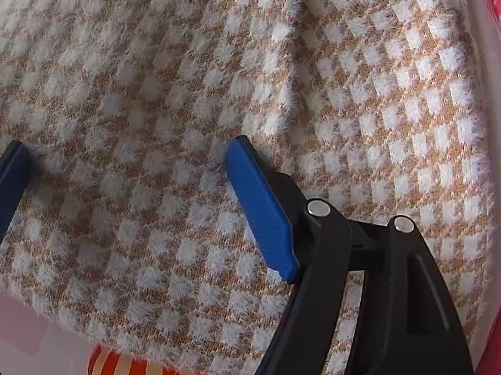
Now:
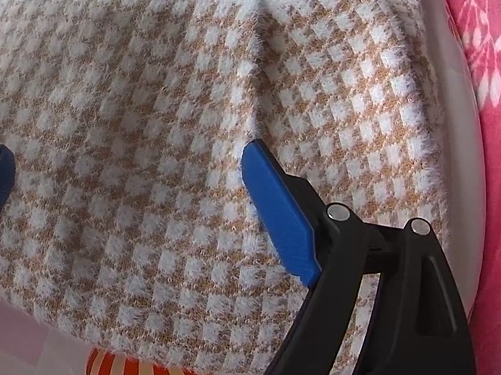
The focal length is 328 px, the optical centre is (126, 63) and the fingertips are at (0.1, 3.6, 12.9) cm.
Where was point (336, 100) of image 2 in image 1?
[379, 73]
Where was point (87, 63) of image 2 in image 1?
[103, 22]
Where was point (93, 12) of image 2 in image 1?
out of view
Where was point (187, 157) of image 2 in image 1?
[214, 131]
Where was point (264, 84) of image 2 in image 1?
[301, 51]
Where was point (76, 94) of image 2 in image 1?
[89, 56]
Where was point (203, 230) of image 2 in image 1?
[229, 216]
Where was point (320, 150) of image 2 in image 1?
[361, 129]
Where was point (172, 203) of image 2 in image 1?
[196, 185]
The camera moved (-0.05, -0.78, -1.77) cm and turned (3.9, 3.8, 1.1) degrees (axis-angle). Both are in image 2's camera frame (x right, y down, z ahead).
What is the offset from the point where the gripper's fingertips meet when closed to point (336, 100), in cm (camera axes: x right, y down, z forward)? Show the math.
Same point in image 1: (379, 73)
Lens distortion: too large to triangulate
Depth by eye ≈ 13.0 cm
Right of the camera ≈ 9.9 cm
Down from the camera ≈ 1.8 cm
Offset = (right, down, depth) - fingertips = (9.9, 1.8, 13.0) - (0.1, 3.6, 12.9) = (9.8, -1.8, 0.1) cm
Would the fingertips close on that exact spot? no
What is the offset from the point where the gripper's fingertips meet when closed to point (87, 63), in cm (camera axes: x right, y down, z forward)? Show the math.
Same point in image 1: (103, 22)
Lens distortion: small
Corrected for the turn = (103, 22) rotated by (-3.9, -3.8, -1.1) degrees = (81, 45)
Parallax in y = 45 - 63 = -18 px
Pixels from centre = 45 - 63 = -18 px
Depth = (focal length * move down - pixels from centre * move ahead) / parallax = (328 * (-0.78) - (-18) * (-1.77)) / (-18) = (-255.84 - 31.86) / (-18) = -287.7 / (-18) = 16.0 cm
Right of the camera = (x - centre x) * depth / focal length = (87 - 126) * 16.0 / 328 = -1.9 cm
Down from the camera = (y - centre y) * depth / focal length = (63 - 63) * 16.0 / 328 = 0.0 cm
Offset = (right, down, depth) - fingertips = (-1.9, 0.0, 16.0) - (0.1, 3.6, 12.9) = (-2.0, -3.6, 3.1) cm
Would the fingertips close on that exact spot? no
